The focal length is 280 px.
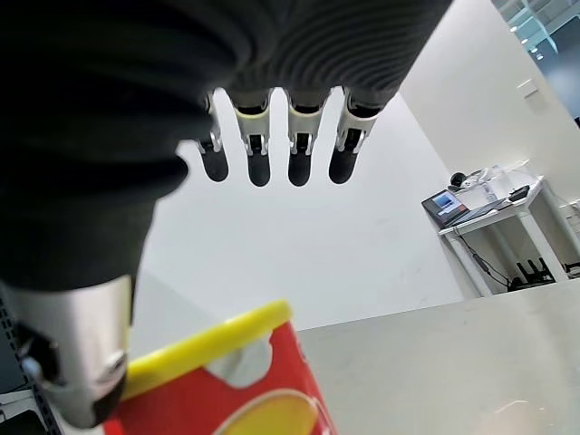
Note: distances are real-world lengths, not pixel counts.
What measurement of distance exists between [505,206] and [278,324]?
62.45 inches

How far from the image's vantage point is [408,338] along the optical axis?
1.299 feet

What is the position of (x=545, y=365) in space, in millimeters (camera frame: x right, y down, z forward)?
(227, 114, 239)

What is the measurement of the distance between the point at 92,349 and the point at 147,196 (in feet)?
0.121

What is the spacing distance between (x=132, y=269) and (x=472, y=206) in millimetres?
1922

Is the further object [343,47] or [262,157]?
[262,157]

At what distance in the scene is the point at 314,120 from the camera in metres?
0.149

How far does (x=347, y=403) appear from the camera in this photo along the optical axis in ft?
1.110

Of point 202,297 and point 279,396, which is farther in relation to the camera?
point 202,297

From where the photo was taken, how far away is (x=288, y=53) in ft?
0.218

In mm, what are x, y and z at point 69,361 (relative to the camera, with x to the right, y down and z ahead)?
(-44, 28, 61)

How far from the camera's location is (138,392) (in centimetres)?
8.0

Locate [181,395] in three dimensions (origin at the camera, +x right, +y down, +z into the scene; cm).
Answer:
(-2.7, 4.6, 8.1)

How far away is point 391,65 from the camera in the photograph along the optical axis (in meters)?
0.072

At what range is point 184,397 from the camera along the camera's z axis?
0.265 feet

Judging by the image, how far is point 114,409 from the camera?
76mm

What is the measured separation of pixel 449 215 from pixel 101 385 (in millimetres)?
1849

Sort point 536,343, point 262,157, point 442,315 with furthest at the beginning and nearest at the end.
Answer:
point 442,315 > point 536,343 > point 262,157

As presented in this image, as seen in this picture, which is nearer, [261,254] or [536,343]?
[536,343]

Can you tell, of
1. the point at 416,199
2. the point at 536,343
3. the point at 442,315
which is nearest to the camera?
the point at 536,343

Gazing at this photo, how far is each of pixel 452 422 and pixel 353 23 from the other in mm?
293

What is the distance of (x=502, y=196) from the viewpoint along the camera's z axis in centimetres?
151.2

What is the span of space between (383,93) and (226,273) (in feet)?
3.168
